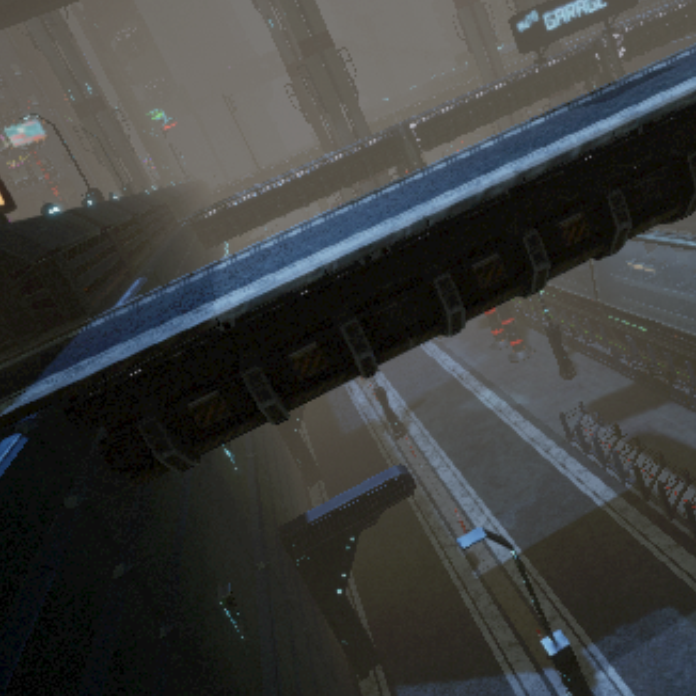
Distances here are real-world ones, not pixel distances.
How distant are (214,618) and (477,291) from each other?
20.4 feet

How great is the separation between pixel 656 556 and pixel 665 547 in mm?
369

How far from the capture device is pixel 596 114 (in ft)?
30.9

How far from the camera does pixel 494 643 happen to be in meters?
17.8

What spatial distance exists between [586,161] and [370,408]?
2760 cm

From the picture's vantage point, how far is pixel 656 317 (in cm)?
2603

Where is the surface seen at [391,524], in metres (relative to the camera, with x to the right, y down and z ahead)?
(1.76, 6.35, 25.05)

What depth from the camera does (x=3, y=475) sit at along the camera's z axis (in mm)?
6375

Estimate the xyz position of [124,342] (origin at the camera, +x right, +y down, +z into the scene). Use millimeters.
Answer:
(-2528, -82, 8383)

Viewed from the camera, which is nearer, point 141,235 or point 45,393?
point 45,393

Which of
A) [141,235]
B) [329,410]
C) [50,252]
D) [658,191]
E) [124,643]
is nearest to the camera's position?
[124,643]

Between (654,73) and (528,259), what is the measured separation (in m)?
4.98

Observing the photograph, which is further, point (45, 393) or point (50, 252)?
point (50, 252)

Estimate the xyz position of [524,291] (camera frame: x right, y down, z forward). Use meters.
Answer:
(2.65, -0.85, 9.84)

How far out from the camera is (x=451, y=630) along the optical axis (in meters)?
19.0

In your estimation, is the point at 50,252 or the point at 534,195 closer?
the point at 534,195

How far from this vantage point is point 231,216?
37620mm

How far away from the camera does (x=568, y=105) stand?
12.1 meters

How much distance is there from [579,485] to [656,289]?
8.24 metres

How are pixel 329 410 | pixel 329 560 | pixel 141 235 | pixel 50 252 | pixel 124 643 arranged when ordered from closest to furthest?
pixel 124 643, pixel 50 252, pixel 329 560, pixel 141 235, pixel 329 410

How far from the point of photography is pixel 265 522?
17.0 m

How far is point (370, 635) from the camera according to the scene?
66.9 ft

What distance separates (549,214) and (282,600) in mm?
9664
